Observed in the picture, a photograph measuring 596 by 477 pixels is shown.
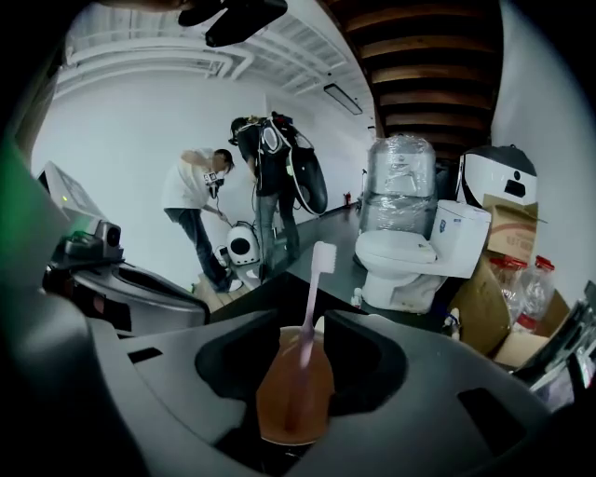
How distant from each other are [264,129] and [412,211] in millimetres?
1180

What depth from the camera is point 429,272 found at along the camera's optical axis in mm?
543

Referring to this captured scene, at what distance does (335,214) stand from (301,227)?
127.9cm

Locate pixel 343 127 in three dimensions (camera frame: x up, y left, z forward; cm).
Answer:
(272.0, -103.4, 278.8)

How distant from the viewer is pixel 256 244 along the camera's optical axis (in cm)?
138.0

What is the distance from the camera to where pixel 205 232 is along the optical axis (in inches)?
41.74

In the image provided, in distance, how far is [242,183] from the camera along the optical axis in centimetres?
168.9

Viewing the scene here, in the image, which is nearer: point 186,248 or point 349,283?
point 349,283

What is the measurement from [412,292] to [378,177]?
0.836m

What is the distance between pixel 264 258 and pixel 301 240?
906 millimetres

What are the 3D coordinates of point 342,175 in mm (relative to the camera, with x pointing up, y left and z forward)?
(1625, -1060, 3301)

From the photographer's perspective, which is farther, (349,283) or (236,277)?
(236,277)

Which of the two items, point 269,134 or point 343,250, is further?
point 343,250

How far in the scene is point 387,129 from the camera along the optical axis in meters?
1.365

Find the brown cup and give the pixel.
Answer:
(292, 396)

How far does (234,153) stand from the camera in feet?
4.941

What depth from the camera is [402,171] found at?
0.797 metres

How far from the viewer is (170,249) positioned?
1208mm
